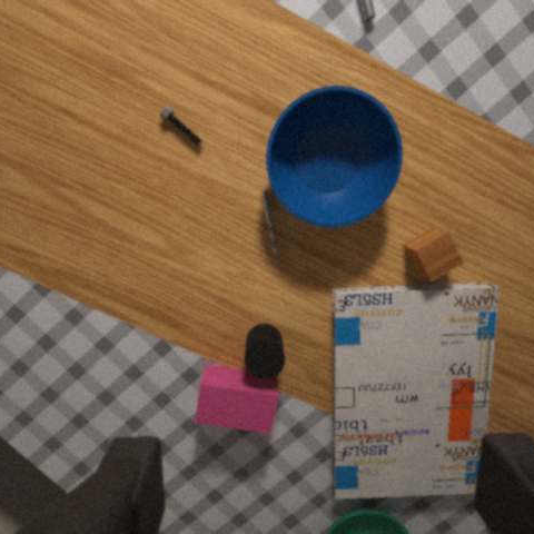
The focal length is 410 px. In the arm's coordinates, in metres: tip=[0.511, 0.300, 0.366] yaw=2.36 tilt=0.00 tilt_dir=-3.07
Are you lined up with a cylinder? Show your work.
Cylinder: at (264, 352)
Going straight down, the gripper lands at: (273, 246)
Error right in the picture ~ -0.009 m
Error up in the picture ~ -0.081 m
Picture right, in the arm's axes = (cos(yaw), sin(yaw)) = (cos(2.36), sin(2.36)) = (-0.710, 0.704)
Picture up, in the arm's axes = (-sin(yaw), cos(yaw)) = (-0.704, -0.710)
Move = error right * picture right + error up * picture up = -0.009 * (-0.710, 0.704) + (-0.081) * (-0.704, -0.710) = (0.063, 0.051) m
Goal = tip + move = (0.511, 0.300) + (0.063, 0.051) = (0.574, 0.351) m
Distance to move = sqrt(0.063**2 + 0.051**2) = 0.081 m
Lined up (within 0.02 m)? 0.081 >= 0.02, so no
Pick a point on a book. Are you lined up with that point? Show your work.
Book: at (411, 387)
Going straight down, the gripper lands at: (273, 246)
Error right in the picture ~ 0.123 m
Error up in the picture ~ -0.126 m
Picture right, in the arm's axes = (cos(yaw), sin(yaw)) = (cos(2.36), sin(2.36)) = (-0.710, 0.704)
Picture up, in the arm's axes = (-sin(yaw), cos(yaw)) = (-0.704, -0.710)
Move = error right * picture right + error up * picture up = 0.123 * (-0.710, 0.704) + (-0.126) * (-0.704, -0.710) = (0.001, 0.176) m
Goal = tip + move = (0.511, 0.300) + (0.001, 0.176) = (0.512, 0.476) m
Distance to move = sqrt(0.001**2 + 0.176**2) = 0.176 m
Lined up (within 0.02 m)? 0.176 >= 0.02, so no
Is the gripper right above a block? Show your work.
Block: at (433, 254)
Going straight down, the gripper lands at: (273, 246)
Error right in the picture ~ 0.127 m
Error up in the picture ~ -0.003 m
Picture right, in the arm's axes = (cos(yaw), sin(yaw)) = (cos(2.36), sin(2.36)) = (-0.710, 0.704)
Picture up, in the arm's axes = (-sin(yaw), cos(yaw)) = (-0.704, -0.710)
Move = error right * picture right + error up * picture up = 0.127 * (-0.710, 0.704) + (-0.003) * (-0.704, -0.710) = (-0.088, 0.092) m
Goal = tip + move = (0.511, 0.300) + (-0.088, 0.092) = (0.423, 0.392) m
Distance to move = sqrt((-0.088)**2 + 0.092**2) = 0.127 m
Lined up (within 0.02 m)? 0.127 >= 0.02, so no
